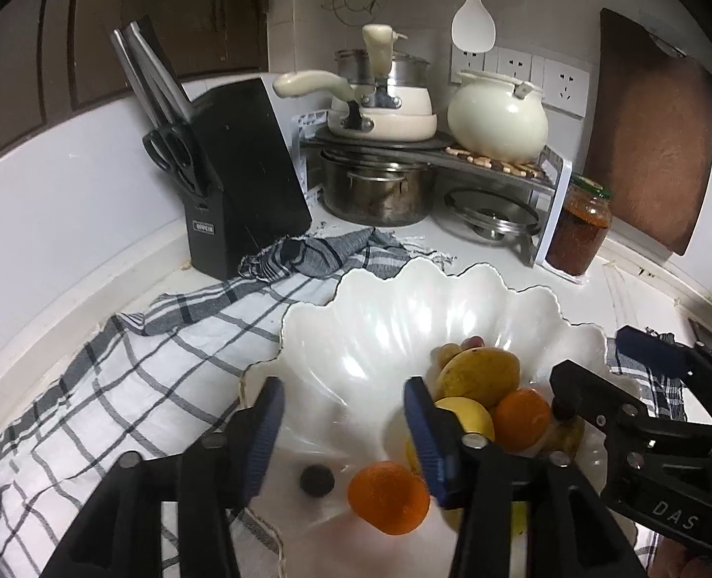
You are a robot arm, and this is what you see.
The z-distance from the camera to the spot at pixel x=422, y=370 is 9.7 inches.
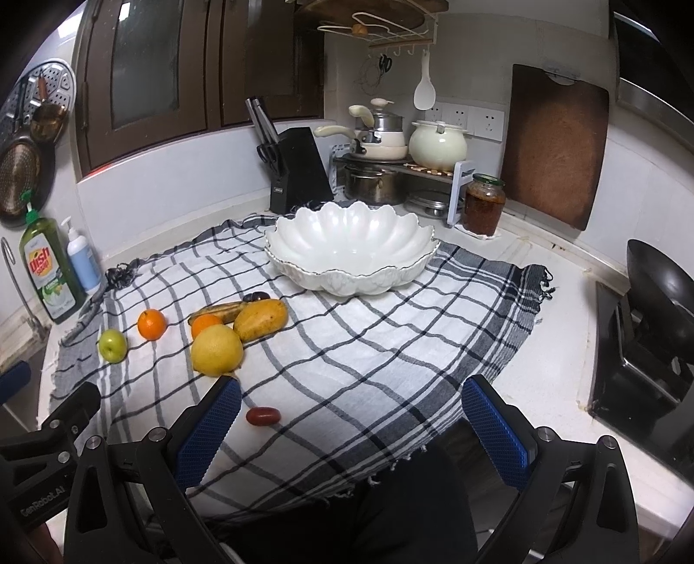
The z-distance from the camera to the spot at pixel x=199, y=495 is 6.5 inches.
